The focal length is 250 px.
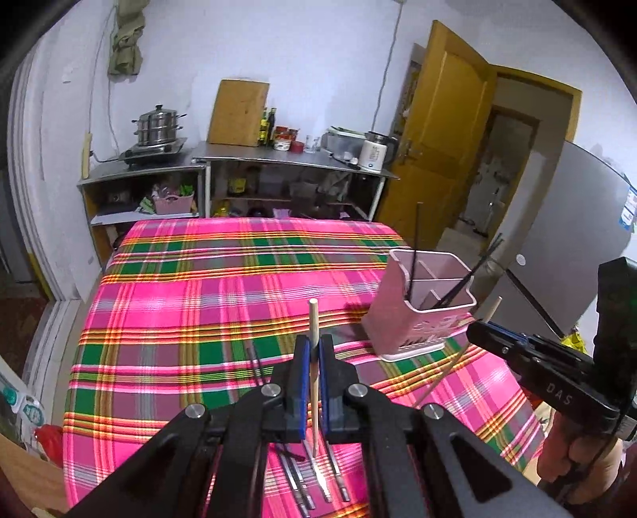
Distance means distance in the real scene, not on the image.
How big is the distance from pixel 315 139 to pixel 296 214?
562mm

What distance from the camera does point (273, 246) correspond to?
0.538m

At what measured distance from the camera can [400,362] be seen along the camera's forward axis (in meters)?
0.356

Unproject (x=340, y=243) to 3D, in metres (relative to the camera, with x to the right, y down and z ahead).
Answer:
(0.064, -0.088, 0.613)

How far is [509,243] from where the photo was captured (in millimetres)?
2282

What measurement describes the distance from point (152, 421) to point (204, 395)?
80 millimetres

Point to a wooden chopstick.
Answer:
(313, 319)

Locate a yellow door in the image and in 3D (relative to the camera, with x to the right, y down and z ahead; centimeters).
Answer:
[442,131], at (90.1, -104.7, 133.6)

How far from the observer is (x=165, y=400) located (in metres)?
0.232

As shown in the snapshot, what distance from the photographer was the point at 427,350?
378 millimetres

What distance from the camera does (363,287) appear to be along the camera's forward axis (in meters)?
0.484

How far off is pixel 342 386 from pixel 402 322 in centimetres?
25.6

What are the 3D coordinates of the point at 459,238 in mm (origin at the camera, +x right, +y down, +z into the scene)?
(1985, -560, 2940)

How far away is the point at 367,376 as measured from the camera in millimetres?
323

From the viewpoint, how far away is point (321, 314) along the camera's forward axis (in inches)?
15.80

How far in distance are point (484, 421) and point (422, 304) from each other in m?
0.237

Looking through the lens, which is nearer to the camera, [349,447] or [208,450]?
[208,450]

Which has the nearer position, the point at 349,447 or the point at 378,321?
the point at 349,447
